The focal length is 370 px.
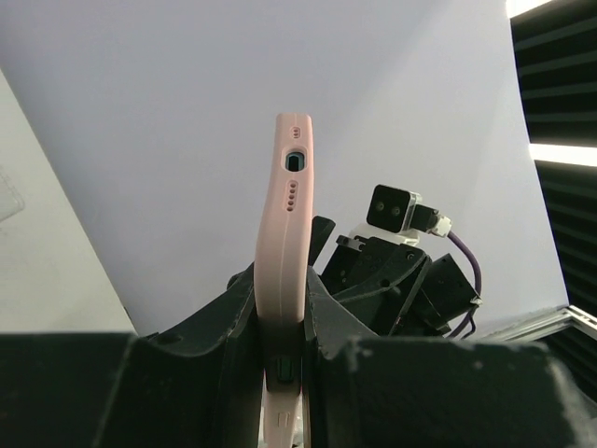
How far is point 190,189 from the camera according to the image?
722 millimetres

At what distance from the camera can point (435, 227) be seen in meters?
0.330

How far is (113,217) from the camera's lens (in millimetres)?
716

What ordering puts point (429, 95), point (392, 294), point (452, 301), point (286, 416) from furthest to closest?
1. point (429, 95)
2. point (452, 301)
3. point (392, 294)
4. point (286, 416)

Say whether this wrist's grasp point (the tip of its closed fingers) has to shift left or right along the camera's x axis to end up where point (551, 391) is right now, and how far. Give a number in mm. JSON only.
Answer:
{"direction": "right", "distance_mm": 27}

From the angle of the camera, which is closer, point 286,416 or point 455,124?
point 286,416

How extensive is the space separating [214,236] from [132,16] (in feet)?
1.388

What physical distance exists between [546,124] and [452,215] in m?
2.021

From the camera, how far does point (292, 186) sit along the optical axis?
9.4 centimetres

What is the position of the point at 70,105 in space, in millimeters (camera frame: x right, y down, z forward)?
(-411, -222, 660)

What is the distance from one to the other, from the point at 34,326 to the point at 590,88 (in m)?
2.517

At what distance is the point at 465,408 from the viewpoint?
0.030 meters

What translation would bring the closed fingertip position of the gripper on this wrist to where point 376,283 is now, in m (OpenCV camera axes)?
(0.063, 0.023, 0.117)

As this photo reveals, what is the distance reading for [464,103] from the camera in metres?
0.754

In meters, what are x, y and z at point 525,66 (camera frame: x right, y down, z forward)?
(1.419, -0.999, 2.244)

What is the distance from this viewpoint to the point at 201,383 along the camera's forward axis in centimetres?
5.0

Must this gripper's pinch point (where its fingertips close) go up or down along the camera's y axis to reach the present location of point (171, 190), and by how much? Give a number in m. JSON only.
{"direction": "up", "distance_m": 0.090}

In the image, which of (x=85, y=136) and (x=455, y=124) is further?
(x=455, y=124)

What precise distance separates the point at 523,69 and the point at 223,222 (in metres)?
2.389

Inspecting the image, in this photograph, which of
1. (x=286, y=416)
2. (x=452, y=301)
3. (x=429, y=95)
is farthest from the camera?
(x=429, y=95)

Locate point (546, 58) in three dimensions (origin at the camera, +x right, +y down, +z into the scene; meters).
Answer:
(1.433, -0.974, 2.079)

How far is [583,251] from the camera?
2.400 m

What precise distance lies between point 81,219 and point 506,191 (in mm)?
892

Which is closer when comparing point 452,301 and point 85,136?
point 452,301

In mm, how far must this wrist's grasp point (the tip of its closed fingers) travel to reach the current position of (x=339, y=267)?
194

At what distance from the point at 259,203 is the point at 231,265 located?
0.145 m

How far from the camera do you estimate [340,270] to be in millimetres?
336
